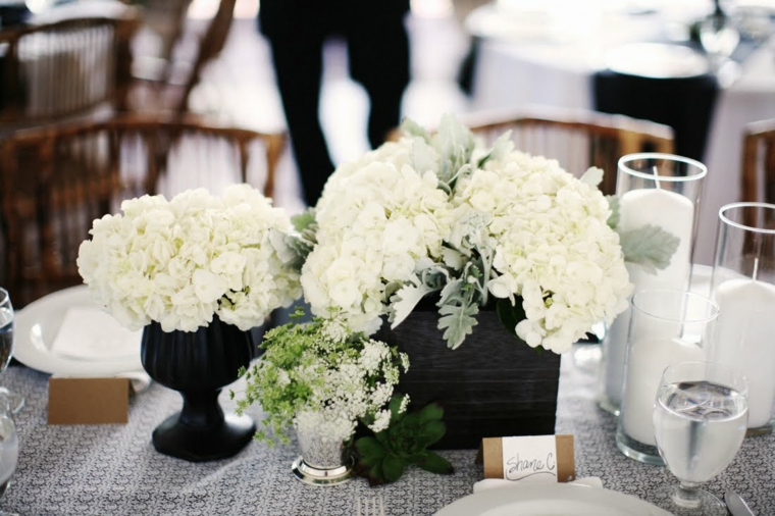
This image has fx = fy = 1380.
Taking its longest dimension, the black wooden box planter @ (478, 379) measures about 0.20 m.
In this image, the depth of the glass cylinder candle holder @ (640, 210) is roughly 1.45 m.
The maximum extent of the glass cylinder candle holder @ (640, 210) is roughly 0.28 m.
A ruler laid along the white hydrangea bouquet @ (465, 241) would read about 0.31 m.
The camera is separated from the white pillar candle @ (664, 278) by 1.46 m.
